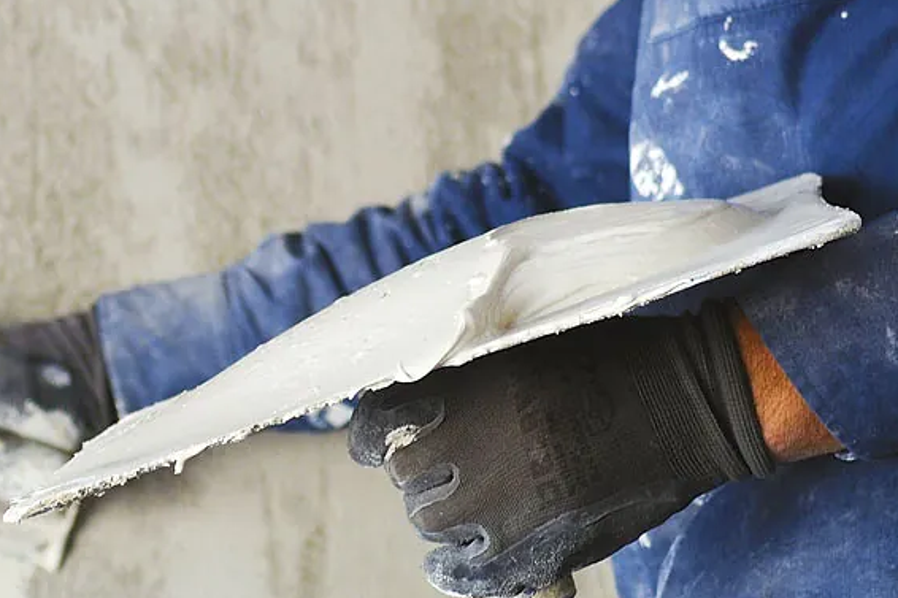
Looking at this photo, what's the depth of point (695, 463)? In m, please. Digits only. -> 0.991
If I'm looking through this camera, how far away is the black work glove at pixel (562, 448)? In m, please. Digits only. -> 0.976
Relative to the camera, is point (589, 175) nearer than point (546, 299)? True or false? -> False.
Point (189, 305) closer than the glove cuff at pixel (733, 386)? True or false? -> False.
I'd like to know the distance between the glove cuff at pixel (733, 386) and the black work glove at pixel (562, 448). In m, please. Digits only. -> 0.080
